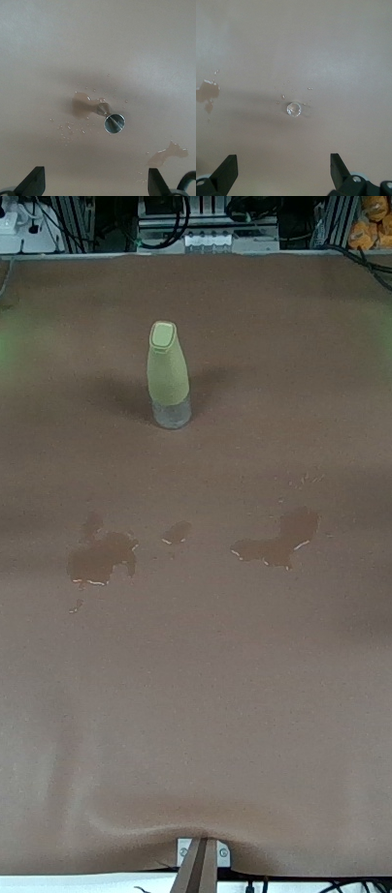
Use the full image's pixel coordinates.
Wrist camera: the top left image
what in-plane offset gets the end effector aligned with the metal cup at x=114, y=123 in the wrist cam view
Right: 0.025 meters, then up: 0.012 meters
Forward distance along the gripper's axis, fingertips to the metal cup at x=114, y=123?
0.242 meters
